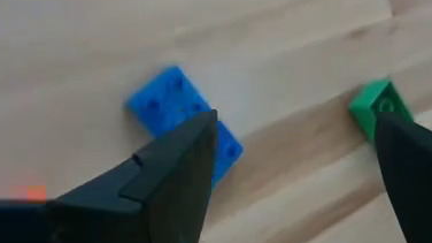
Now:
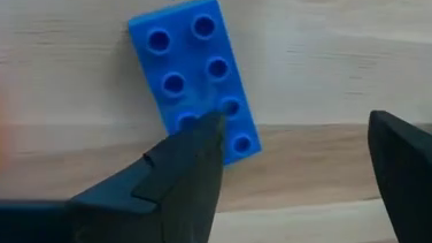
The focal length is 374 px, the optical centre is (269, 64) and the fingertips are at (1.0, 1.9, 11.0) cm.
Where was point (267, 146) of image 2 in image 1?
[246, 147]
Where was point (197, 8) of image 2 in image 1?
[167, 75]
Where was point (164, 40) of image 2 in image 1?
[156, 103]
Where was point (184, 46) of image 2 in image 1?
[169, 102]
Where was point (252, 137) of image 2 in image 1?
[235, 143]
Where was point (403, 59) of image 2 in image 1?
[310, 54]
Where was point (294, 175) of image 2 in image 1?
[277, 161]
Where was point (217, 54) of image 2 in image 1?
[192, 100]
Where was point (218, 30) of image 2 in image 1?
[186, 84]
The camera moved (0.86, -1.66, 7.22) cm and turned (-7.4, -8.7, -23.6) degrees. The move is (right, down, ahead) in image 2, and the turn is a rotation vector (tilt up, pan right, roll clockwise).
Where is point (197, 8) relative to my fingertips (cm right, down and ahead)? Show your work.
Match in image 1: (167, 75)
Lens distortion: small
Corrected for the turn = (167, 75) rotated by (7.4, 8.7, 23.6) degrees = (238, -2)
Shift in x = 238 − 197 = 41 px
Pixels from centre = 238 − 269 = -31 px
Depth = (focal length × move right − pixels from centre × move ahead) ÷ shift = (374 × 0.86 − (-31) × 7.22) ÷ 41 = (321.64 − (-223.82)) ÷ 41 = 545.46 ÷ 41 = 13.3 cm
Right of the camera = (x − centre x) × depth ÷ focal length = (197 − 269) × 13.3 ÷ 374 = -2.6 cm
Down from the camera = (y − centre y) × depth ÷ focal length = (8 − 64) × 13.3 ÷ 374 = -2.0 cm
Offset = (right, down, depth) − fingertips = (-2.6, -2.0, 13.3) − (1.0, 1.9, 11.0) = (-3.6, -3.9, 2.3) cm
Between the fingers? no
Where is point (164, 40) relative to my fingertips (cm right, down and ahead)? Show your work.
Match in image 1: (156, 103)
Lens distortion: small
Corrected for the turn = (156, 103) rotated by (7.4, 8.7, 23.6) degrees = (218, 20)
Shift in x = 218 − 164 = 54 px
Pixels from centre = 218 − 269 = -51 px
Depth = (focal length × move right − pixels from centre × move ahead) ÷ shift = (374 × 0.86 − (-51) × 7.22) ÷ 54 = (321.64 − (-368.22)) ÷ 54 = 689.86 ÷ 54 = 12.8 cm
Right of the camera = (x − centre x) × depth ÷ focal length = (164 − 269) × 12.8 ÷ 374 = -3.6 cm
Down from the camera = (y − centre y) × depth ÷ focal length = (40 − 64) × 12.8 ÷ 374 = -0.8 cm
Offset = (right, down, depth) − fingertips = (-3.6, -0.8, 12.8) − (1.0, 1.9, 11.0) = (-4.6, -2.7, 1.8) cm
Between the fingers? no
